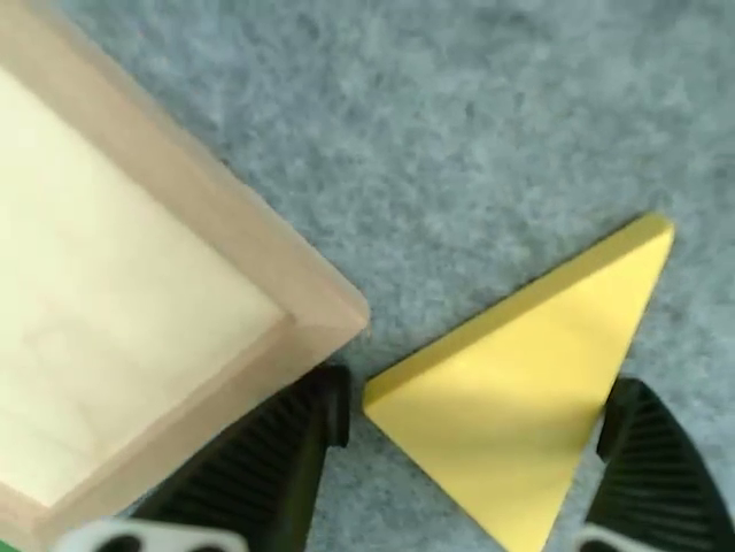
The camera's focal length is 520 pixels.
larger camera distance the point at (124,106) or the point at (134,274) - The point at (134,274).
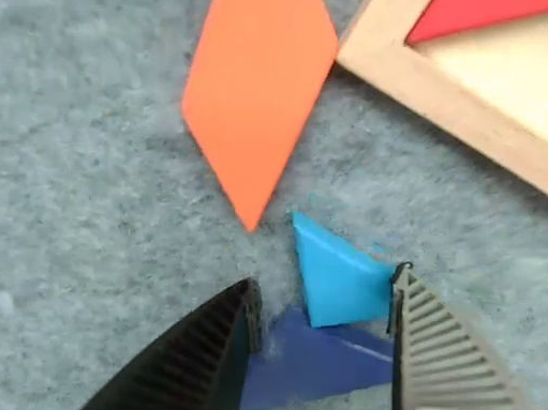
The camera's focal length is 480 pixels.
larger camera distance the dark blue triangle at (314,359) or the point at (497,73) - The dark blue triangle at (314,359).
